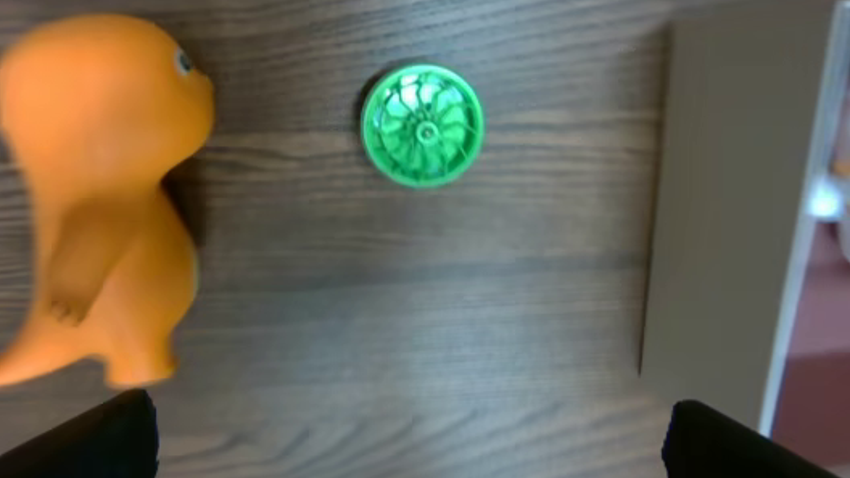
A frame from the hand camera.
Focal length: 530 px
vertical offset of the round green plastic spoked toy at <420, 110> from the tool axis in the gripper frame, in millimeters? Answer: Shift 23mm up.
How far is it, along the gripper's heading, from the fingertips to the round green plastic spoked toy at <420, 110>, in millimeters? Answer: It's 143mm.
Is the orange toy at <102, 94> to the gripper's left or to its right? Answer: My answer: left.
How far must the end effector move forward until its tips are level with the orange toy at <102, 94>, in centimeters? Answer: That'd be 10.2cm.
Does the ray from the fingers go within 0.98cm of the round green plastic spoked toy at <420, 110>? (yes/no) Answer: No.
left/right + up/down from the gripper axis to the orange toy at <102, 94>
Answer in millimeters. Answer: It's 102mm left and 38mm up.
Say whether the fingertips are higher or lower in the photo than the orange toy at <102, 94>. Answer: The fingertips are lower in the photo.
